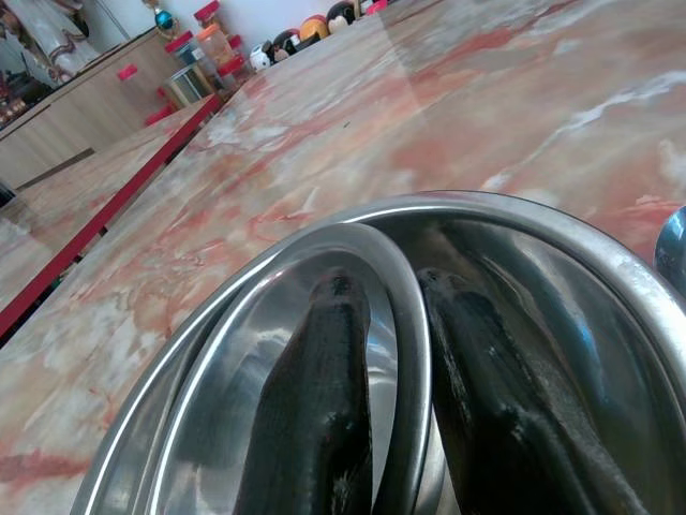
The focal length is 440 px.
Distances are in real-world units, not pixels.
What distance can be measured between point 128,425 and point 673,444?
6.24 inches

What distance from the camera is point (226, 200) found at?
410mm

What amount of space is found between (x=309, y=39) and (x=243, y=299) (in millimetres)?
1449

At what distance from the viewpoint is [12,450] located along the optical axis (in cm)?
27.3

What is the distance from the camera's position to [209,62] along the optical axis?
57.15 inches

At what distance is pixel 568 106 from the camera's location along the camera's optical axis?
245mm

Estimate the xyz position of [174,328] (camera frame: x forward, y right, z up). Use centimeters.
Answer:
(28.2, -11.1, -5.0)

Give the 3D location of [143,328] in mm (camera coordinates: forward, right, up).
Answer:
(304, -142, -54)

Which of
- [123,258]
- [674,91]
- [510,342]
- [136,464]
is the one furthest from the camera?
[123,258]

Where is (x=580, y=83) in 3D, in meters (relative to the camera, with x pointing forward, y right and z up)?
(0.258, 0.143, 0.102)

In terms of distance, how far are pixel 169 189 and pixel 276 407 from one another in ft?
1.747

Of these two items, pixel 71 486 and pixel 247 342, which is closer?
pixel 247 342

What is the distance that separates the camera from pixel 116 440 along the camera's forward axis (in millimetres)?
150

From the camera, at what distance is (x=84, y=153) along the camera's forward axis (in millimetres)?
1391

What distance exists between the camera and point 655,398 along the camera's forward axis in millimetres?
85

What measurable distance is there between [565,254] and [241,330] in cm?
11.3

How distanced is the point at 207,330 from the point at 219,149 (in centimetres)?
44.3

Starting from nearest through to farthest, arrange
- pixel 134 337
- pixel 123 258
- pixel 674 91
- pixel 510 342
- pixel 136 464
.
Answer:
pixel 510 342 → pixel 136 464 → pixel 674 91 → pixel 134 337 → pixel 123 258

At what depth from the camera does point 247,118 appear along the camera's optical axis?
0.612 metres

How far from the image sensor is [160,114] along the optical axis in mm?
1483

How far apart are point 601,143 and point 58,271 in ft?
2.076

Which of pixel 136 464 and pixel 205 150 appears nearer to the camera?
pixel 136 464

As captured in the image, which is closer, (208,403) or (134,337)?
(208,403)
